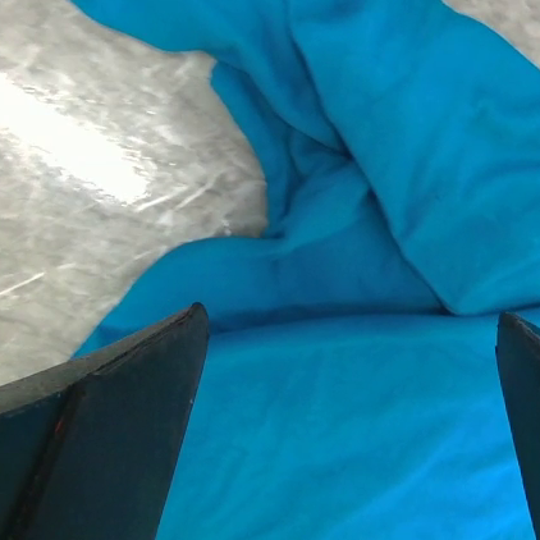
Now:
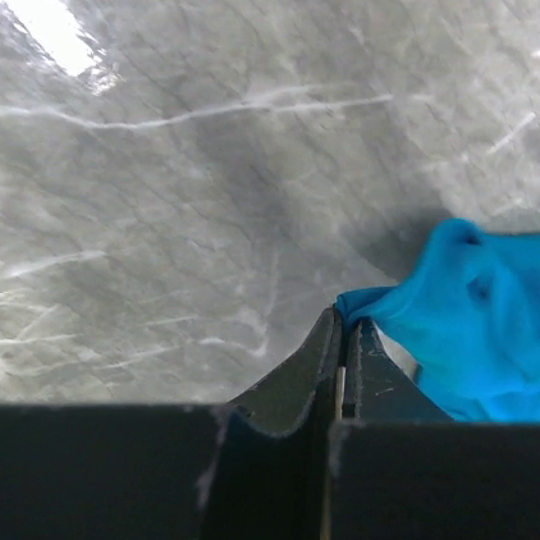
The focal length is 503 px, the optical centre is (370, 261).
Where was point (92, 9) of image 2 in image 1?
out of view
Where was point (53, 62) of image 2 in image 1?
out of view
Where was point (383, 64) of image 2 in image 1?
[23, 257]
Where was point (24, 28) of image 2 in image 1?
out of view
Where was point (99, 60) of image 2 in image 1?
out of view
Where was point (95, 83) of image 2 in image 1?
out of view
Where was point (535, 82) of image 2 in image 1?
[151, 226]
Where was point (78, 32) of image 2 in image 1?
out of view
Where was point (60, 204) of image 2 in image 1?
out of view
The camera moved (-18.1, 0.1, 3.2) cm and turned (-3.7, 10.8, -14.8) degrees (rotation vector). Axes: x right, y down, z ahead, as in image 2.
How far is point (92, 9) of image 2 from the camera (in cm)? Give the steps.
Same point in image 1: out of view, so can't triangulate
Depth ≈ 11.9 cm
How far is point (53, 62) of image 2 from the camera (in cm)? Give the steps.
Same point in image 1: out of view, so can't triangulate
Depth ≈ 12.2 cm
